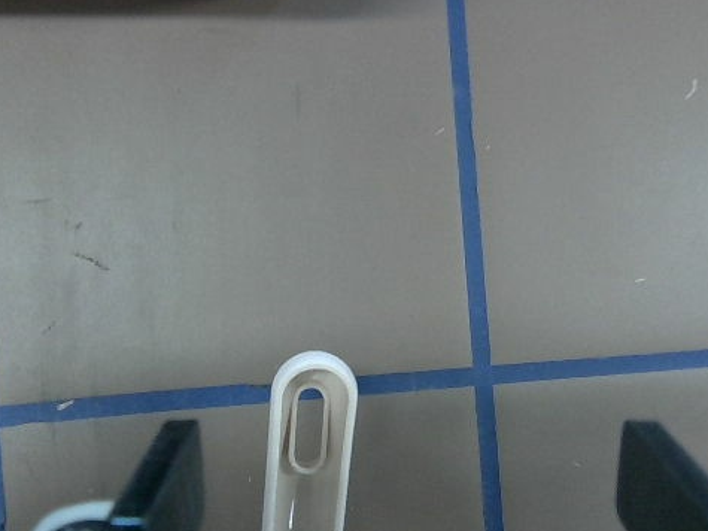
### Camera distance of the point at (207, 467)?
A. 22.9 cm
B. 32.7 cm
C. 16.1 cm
B.

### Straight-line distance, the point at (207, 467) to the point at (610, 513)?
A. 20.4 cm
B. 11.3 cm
A.

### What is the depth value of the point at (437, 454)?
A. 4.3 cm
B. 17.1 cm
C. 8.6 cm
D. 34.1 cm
D.

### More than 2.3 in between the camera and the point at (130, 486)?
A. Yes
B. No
A.

